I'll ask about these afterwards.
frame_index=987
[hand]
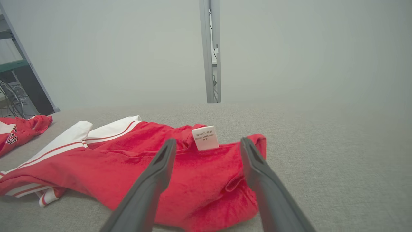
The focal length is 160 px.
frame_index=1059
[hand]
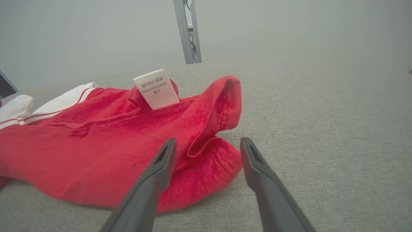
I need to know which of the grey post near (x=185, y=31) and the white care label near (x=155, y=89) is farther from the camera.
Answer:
the grey post
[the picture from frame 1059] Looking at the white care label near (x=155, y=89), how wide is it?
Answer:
approx. 0.024 metres
